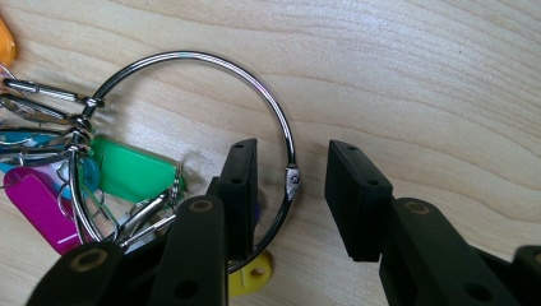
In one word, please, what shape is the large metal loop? Circular
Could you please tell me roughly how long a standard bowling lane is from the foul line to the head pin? About 18 metres (60 feet)
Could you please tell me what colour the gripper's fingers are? The gripper's fingers are black.
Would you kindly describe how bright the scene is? Bright and evenly lit
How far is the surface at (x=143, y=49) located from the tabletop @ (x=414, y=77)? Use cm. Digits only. 10.5
